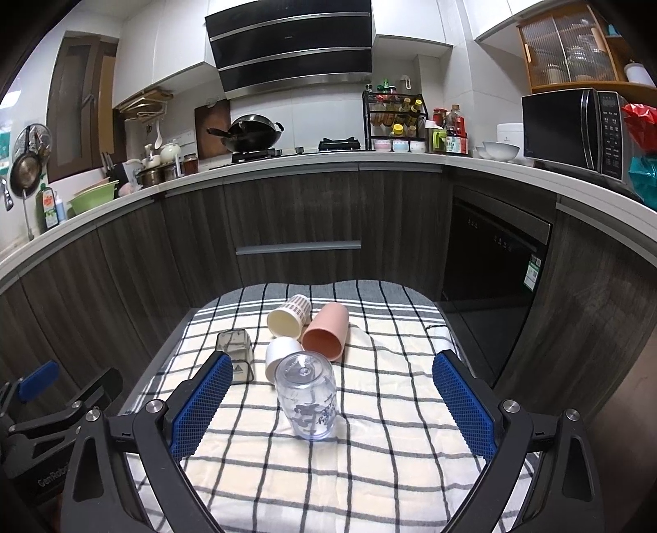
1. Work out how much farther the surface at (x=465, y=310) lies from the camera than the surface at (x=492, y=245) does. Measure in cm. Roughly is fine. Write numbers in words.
twenty-three centimetres
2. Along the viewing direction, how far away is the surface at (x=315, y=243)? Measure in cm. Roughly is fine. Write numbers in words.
one hundred eleven centimetres
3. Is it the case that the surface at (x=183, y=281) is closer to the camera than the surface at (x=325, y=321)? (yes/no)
no
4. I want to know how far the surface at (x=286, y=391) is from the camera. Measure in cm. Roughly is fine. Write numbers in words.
twenty-five centimetres
